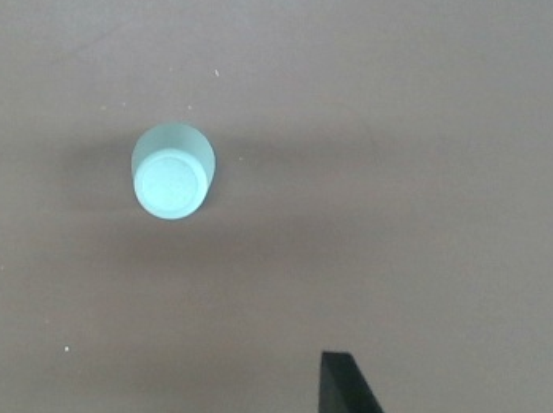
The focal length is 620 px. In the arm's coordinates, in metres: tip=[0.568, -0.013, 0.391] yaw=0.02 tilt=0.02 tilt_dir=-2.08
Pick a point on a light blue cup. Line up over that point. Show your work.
Light blue cup: at (173, 155)
Where the gripper would land: (173, 166)
Offset right in the picture ~ 0.000 m
Offset up in the picture ~ 0.008 m
Picture right, in the arm's axes = (cos(yaw), sin(yaw)) = (cos(0.02), sin(0.02)) = (1.000, 0.020)
Picture up, in the arm's axes = (-sin(yaw), cos(yaw)) = (-0.020, 1.000)
Move = offset right * picture right + offset up * picture up = 0.000 * (1.000, 0.020) + 0.008 * (-0.020, 1.000) = (0.000, 0.008) m
Goal = tip + move = (0.568, -0.013) + (0.000, 0.008) = (0.568, -0.005) m
Distance to move = sqrt(0.000**2 + 0.008**2) = 0.008 m
Already lined up (within 0.02 m)? 0.008 < 0.02, so yes
